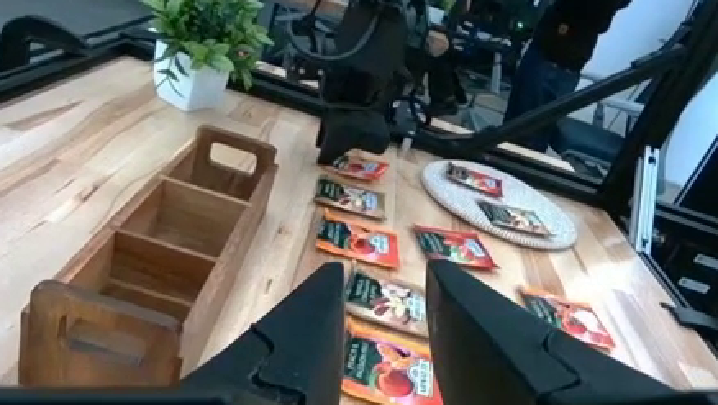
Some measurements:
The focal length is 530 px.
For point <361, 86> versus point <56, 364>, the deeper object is point <361, 86>.
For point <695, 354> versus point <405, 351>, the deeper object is point <695, 354>.
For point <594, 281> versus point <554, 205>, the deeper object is point <554, 205>.
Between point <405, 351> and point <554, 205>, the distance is 41.8 centimetres.
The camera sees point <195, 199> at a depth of 38.3 centimetres.
